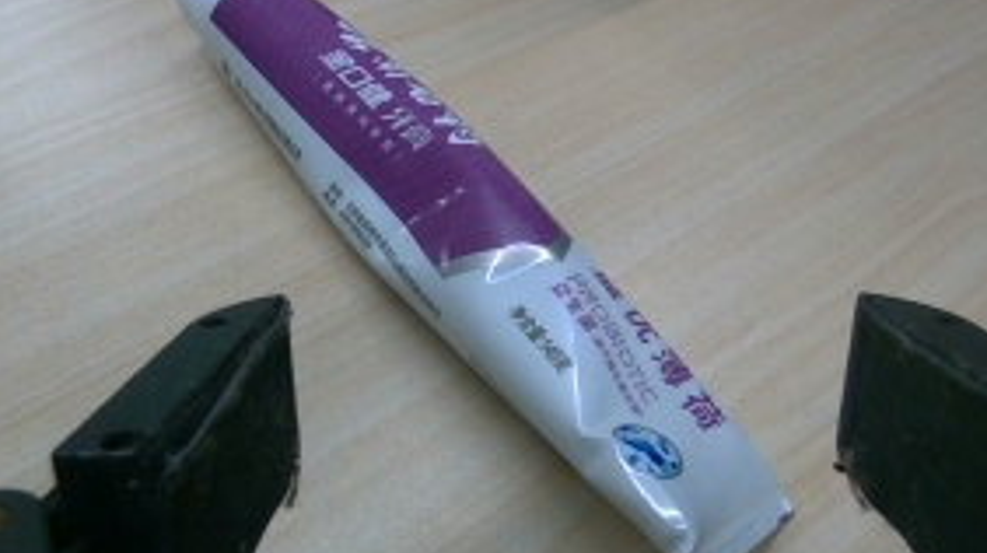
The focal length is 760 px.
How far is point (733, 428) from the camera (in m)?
0.144
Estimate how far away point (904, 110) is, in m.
0.225
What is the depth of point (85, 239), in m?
0.175
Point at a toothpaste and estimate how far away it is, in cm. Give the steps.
Location: (470, 215)
Opposite edges: (414, 308), (531, 197)
Size in the image = sqrt((531 - 414)**2 + (308 - 197)**2) = 161 px
Physical size ~ 3.3 cm
Distance from the camera = focal length * physical size / size in the image = 760 * 3.3 / 161 = 15.6 cm
